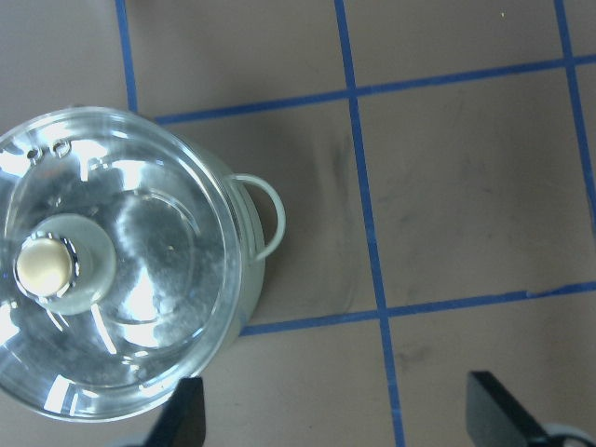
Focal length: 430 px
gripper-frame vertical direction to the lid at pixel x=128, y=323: down
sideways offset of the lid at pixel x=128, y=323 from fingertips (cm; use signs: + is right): -17.7
